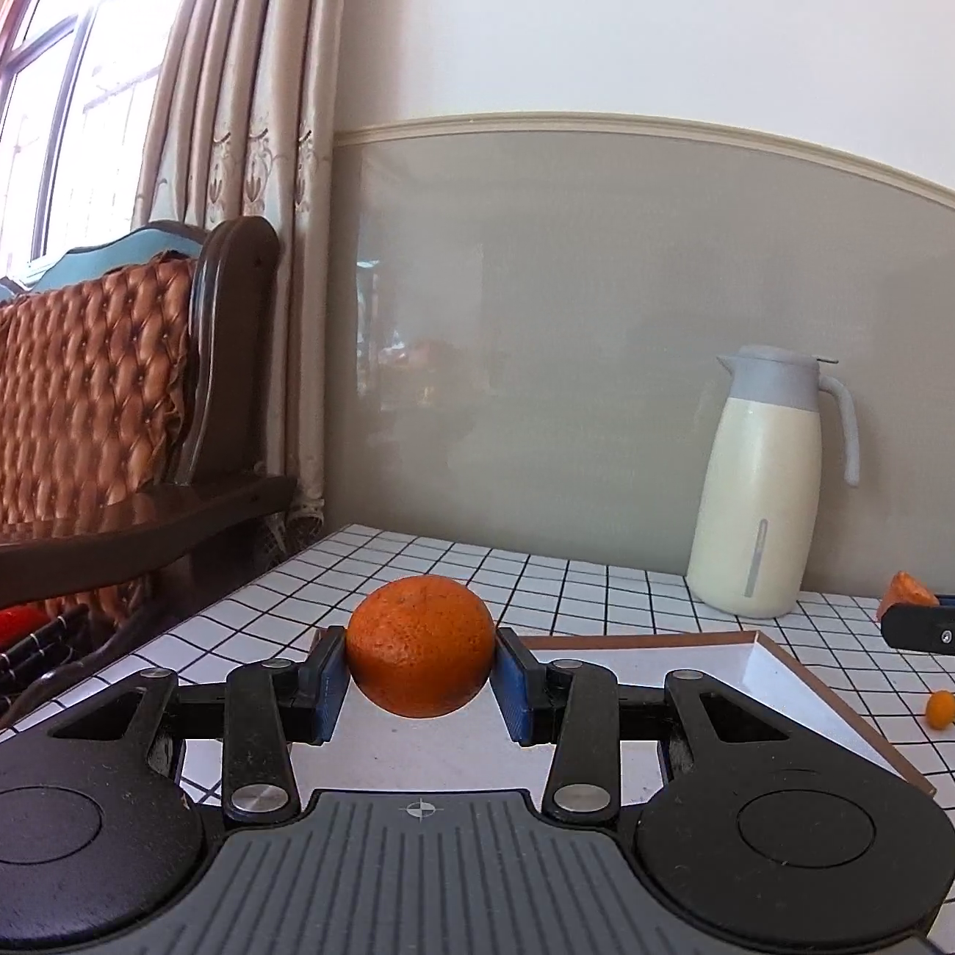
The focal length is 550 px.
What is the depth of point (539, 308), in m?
0.633
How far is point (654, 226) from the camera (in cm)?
56.2
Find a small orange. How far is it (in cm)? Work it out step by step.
Position in the image: (419, 648)
Edge pixels: (346, 649), (493, 643)
Size in the image = sqrt((493 - 346)^2 + (649 - 643)^2) = 147 px
Physical size ≈ 3.6 cm
Depth = focal length * physical size / size in the image = 550 * 3.6 / 147 = 13.5 cm
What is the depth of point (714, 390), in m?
0.580
